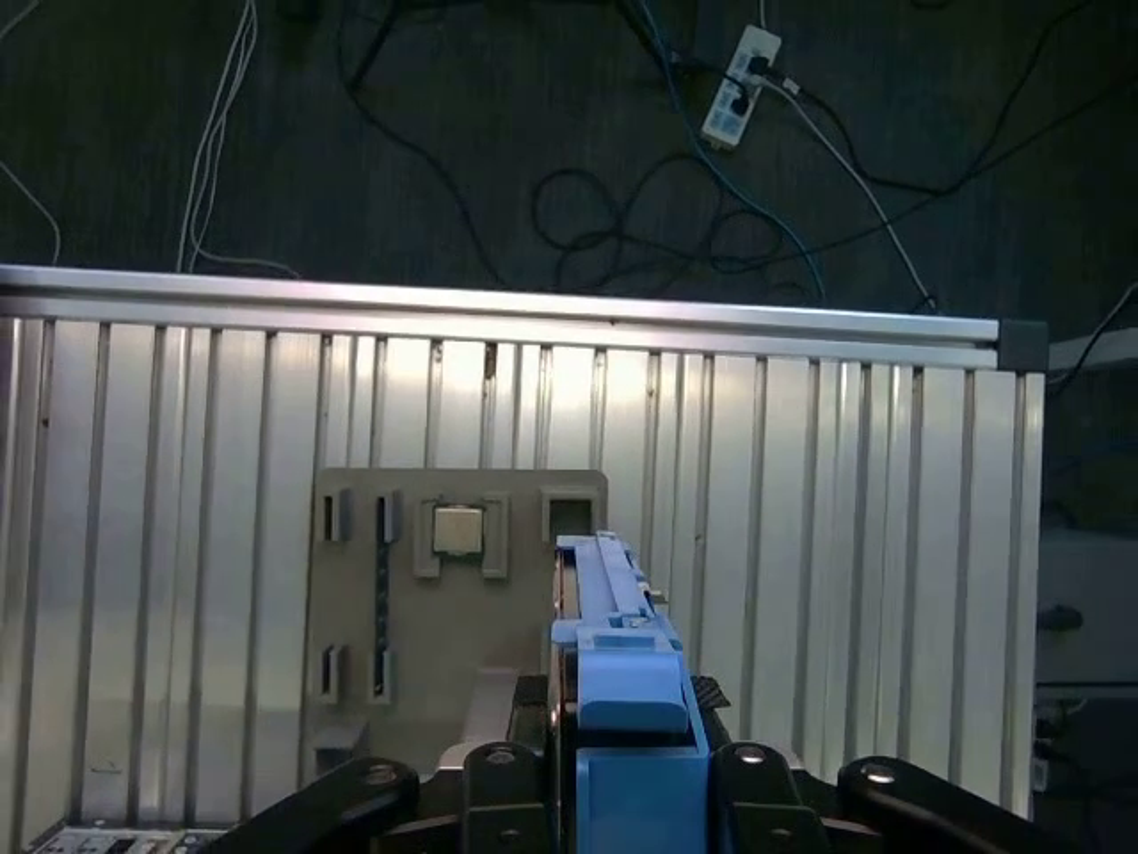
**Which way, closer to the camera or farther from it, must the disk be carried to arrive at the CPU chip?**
Farther.

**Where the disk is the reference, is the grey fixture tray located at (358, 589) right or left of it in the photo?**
Left.

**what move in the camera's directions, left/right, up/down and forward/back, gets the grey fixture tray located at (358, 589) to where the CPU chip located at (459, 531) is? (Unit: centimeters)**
Right by 7.3 cm / up by 4.3 cm / back by 0.6 cm.

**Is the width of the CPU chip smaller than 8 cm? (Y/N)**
Y.

